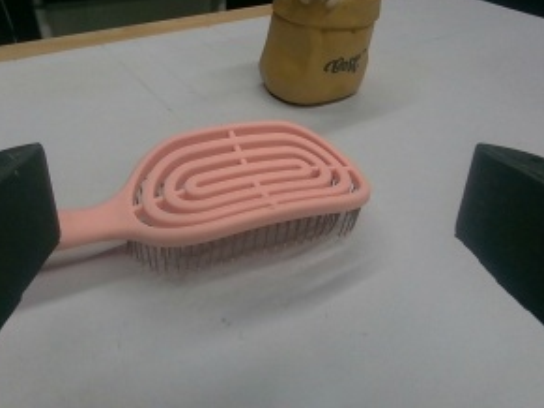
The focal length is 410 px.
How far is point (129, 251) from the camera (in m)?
0.193
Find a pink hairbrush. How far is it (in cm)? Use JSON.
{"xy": [242, 188], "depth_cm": 18.5}
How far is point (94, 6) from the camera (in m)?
1.618
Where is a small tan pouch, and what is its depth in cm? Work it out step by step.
Pixel: (314, 53)
Edges: (269, 29), (367, 51)
Size in the image = √((367 - 269)² + (51 - 29)²) = 100 px
True size ≈ 7.5 cm
Distance = focal length · true size / size in the image = 410 · 7.5 / 100 = 30.8 cm
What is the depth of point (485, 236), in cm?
7.6
